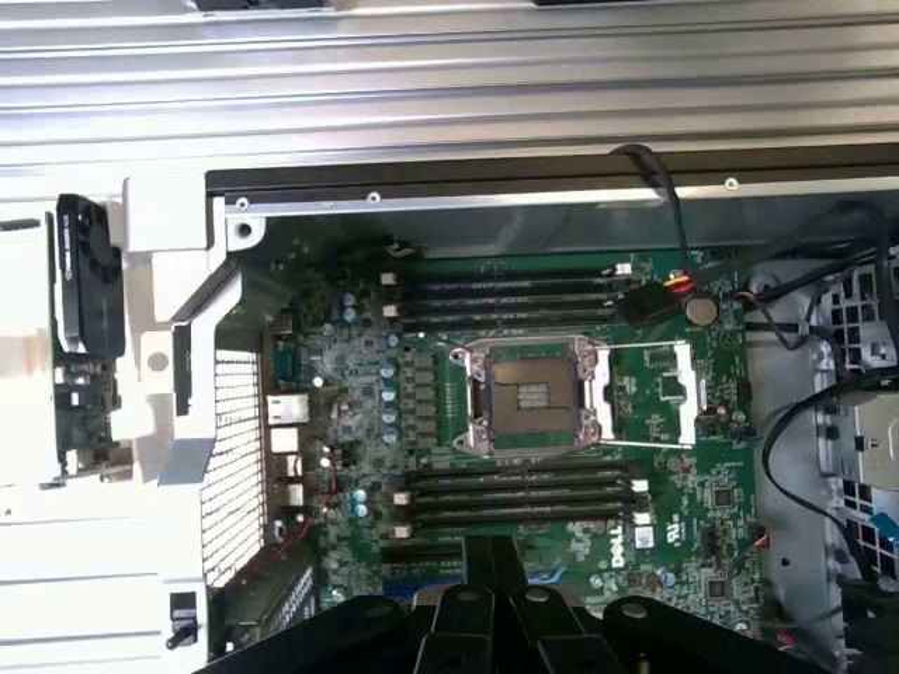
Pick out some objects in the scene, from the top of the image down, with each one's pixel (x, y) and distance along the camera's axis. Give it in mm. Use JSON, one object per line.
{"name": "black cable", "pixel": [646, 160], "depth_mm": 209}
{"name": "black cable", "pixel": [874, 212], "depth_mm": 243}
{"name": "black cable", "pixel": [864, 254], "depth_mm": 339}
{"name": "black memory slot", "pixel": [497, 275], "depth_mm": 361}
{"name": "black memory slot", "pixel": [483, 291], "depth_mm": 360}
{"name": "black cable connector", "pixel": [649, 304], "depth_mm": 227}
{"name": "black memory slot", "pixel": [497, 306], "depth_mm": 360}
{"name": "black blower fan", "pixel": [92, 311], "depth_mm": 311}
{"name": "black memory slot", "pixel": [593, 319], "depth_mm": 361}
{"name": "black cable", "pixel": [823, 334], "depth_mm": 367}
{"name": "metal CPU socket", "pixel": [528, 396], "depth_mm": 359}
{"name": "green motherboard", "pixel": [450, 399], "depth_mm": 359}
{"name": "black memory slot", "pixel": [482, 468], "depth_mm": 357}
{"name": "black memory slot", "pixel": [533, 482], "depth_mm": 356}
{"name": "black memory slot", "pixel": [453, 503], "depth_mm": 355}
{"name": "black memory slot", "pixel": [614, 509], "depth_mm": 354}
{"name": "black memory slot", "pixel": [416, 552], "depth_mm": 352}

